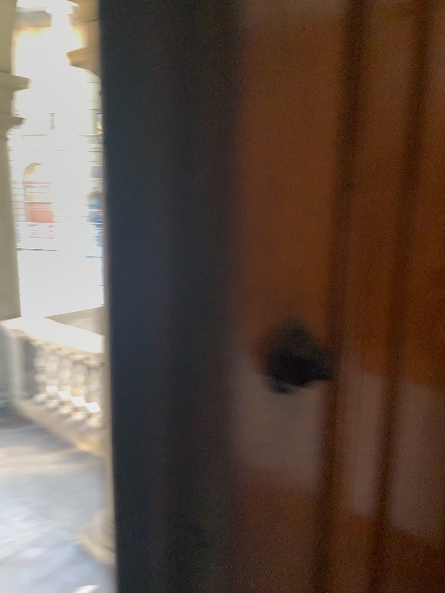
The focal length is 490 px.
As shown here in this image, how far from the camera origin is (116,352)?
1.14 ft

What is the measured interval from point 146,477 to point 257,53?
0.97 ft

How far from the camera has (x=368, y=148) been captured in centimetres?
47

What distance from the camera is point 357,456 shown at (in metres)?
0.60

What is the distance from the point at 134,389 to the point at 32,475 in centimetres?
434

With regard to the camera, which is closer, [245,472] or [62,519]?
[245,472]

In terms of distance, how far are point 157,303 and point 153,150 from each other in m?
0.10

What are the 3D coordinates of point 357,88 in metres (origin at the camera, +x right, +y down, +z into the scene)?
(0.11, -0.17, 0.42)

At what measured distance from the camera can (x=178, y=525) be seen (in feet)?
1.25

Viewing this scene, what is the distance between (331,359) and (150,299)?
0.19 m

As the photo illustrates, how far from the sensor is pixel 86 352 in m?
4.80

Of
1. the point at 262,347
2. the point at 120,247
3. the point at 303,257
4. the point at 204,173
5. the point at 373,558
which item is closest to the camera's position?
the point at 204,173

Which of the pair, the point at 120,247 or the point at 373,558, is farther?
the point at 373,558

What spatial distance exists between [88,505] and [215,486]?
3.82m

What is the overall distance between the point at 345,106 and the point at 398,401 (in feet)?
1.50

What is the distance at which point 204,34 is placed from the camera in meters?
0.29

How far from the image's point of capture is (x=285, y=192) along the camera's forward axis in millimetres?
367

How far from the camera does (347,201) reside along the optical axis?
43 centimetres

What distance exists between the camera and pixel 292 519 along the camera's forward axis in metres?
0.45

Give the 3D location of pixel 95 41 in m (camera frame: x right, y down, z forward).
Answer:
(-0.08, -0.15, 0.30)

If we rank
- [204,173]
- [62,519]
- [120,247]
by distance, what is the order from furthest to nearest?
[62,519], [120,247], [204,173]

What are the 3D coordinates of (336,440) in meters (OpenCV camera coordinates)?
(0.11, 0.14, 0.47)

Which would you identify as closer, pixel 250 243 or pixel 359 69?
pixel 250 243
